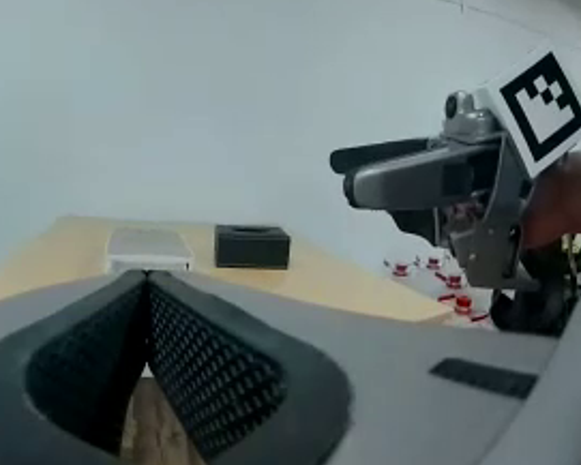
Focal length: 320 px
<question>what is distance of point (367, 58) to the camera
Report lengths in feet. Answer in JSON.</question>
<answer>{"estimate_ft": 6}</answer>
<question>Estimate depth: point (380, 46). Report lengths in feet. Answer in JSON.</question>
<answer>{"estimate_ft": 6}</answer>
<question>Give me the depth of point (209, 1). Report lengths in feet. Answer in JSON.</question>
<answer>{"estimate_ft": 4}</answer>
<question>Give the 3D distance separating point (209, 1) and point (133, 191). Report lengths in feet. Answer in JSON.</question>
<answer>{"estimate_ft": 3}</answer>
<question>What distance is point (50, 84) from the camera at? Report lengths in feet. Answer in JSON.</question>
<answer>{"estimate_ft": 4}</answer>
